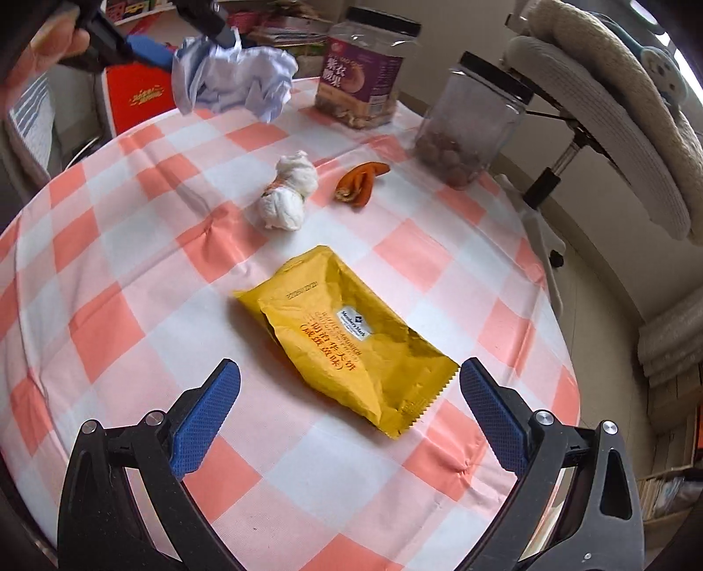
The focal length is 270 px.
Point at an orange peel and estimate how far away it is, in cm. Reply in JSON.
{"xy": [360, 182], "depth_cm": 22.6}
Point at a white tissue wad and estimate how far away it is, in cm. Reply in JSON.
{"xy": [288, 191], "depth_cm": 18.0}
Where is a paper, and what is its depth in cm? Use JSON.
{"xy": [233, 84], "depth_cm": 12.1}
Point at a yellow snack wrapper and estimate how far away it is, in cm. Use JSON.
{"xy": [347, 330], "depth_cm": 16.6}
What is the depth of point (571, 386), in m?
0.197
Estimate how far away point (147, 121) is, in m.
0.237
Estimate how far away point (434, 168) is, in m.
0.296
